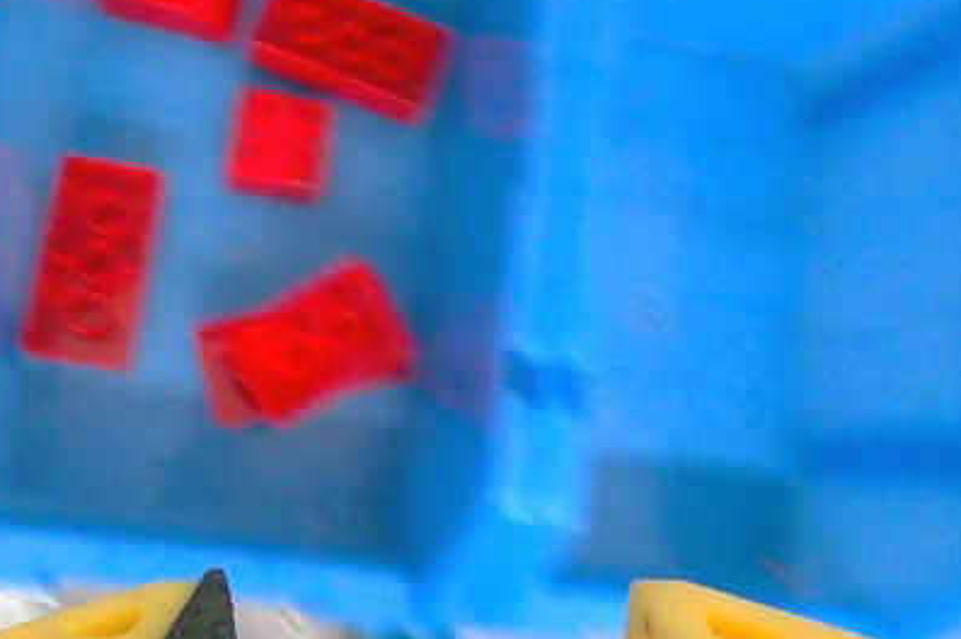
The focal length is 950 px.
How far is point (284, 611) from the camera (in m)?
0.31
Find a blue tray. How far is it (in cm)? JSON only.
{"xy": [705, 235], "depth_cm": 36.9}
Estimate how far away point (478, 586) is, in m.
0.25
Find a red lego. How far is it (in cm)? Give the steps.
Pixel: (325, 32)
Opposite edges: (263, 11), (437, 79)
Size in the image = √((437 - 263)² + (79 - 11)²) = 187 px
True size ≈ 6.4 cm
Distance from the camera = focal length × true size / size in the image = 950 × 6.4 / 187 = 32.5 cm
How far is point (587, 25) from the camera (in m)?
0.25
